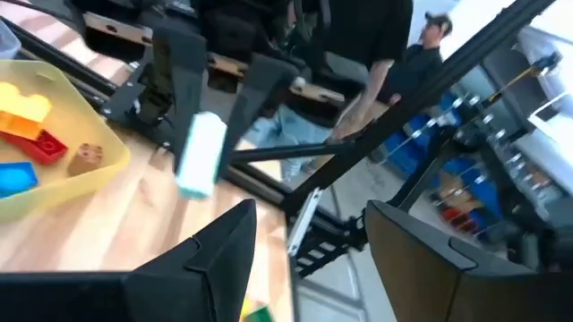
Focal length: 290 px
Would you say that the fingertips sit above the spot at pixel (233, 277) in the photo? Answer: Yes.
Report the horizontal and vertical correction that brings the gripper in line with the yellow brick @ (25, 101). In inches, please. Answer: Shift 13.1 in to the left and 0.3 in up.
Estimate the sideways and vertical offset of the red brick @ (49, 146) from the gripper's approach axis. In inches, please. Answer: To line the gripper up with the red brick @ (49, 146) in its own frame, it should move 12.8 in to the left and 2.0 in down.
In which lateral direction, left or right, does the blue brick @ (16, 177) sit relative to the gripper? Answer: Should be left.
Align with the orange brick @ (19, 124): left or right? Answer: Left!
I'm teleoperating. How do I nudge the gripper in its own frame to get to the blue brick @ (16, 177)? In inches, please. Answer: The fingertips will meet the blue brick @ (16, 177) after a gripper-frame move of 11.4 in to the left, 2.3 in down and 6.8 in forward.
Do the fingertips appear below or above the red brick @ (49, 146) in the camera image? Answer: In the camera image, the fingertips are below the red brick @ (49, 146).
